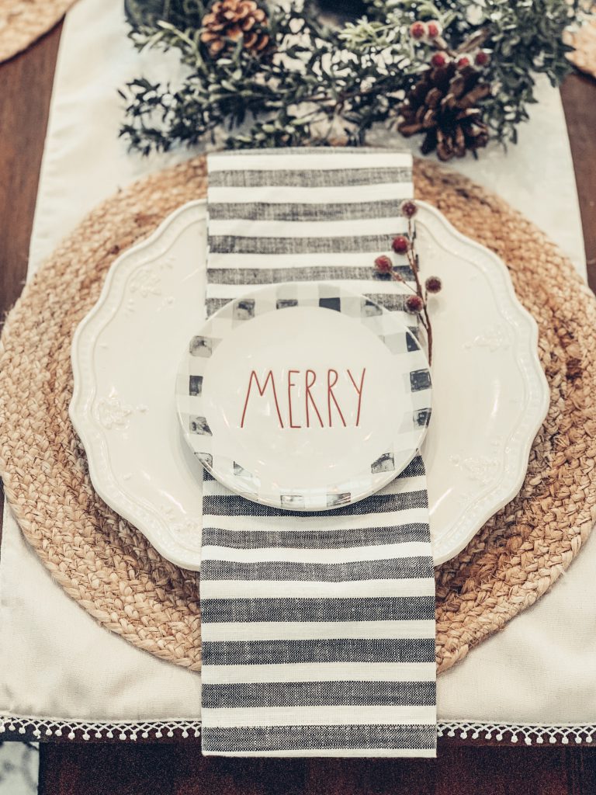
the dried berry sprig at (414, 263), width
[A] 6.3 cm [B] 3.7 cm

[B]

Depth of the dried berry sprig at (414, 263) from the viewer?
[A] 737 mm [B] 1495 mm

[A]

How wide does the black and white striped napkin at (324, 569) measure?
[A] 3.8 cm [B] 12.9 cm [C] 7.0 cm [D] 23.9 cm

[B]

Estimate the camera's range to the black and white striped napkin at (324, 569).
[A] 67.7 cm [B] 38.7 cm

[A]

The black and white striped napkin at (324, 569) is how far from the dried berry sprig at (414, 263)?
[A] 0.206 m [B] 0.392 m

[A]

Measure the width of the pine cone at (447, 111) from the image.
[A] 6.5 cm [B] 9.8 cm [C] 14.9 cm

[A]

